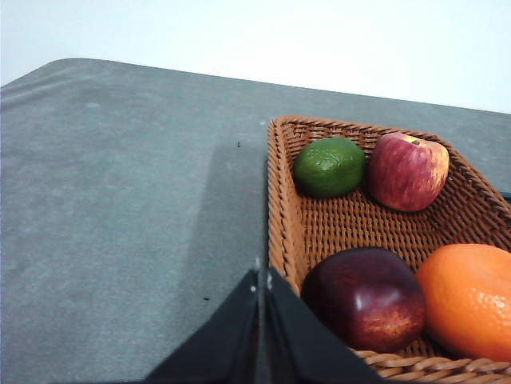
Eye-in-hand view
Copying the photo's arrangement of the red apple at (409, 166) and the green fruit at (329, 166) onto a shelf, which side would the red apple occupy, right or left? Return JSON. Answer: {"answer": "right"}
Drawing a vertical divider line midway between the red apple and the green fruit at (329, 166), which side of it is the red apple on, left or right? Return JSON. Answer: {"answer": "right"}
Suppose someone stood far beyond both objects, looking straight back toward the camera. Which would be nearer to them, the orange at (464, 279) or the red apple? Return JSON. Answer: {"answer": "the red apple"}
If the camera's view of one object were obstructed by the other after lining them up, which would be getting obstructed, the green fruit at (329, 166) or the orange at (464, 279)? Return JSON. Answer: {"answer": "the green fruit"}
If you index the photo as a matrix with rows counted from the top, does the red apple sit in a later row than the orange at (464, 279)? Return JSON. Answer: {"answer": "no"}
